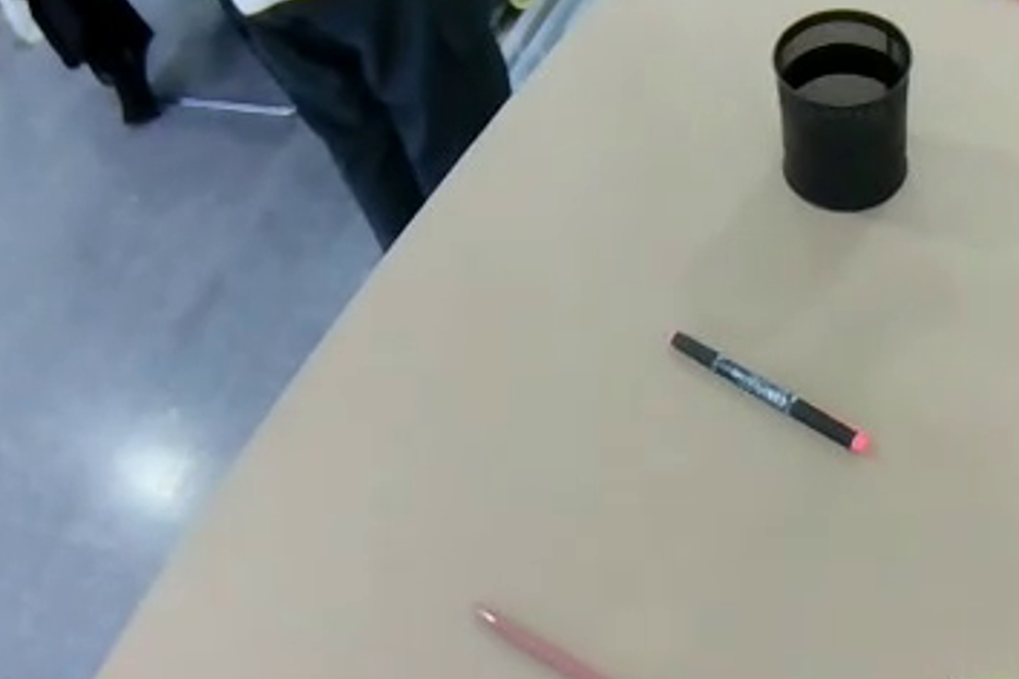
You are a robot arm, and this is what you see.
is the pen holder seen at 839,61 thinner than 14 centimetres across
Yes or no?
Yes
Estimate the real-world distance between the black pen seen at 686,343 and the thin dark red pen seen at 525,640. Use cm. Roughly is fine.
20
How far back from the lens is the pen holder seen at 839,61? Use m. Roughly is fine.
0.63
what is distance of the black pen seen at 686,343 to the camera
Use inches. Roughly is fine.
25
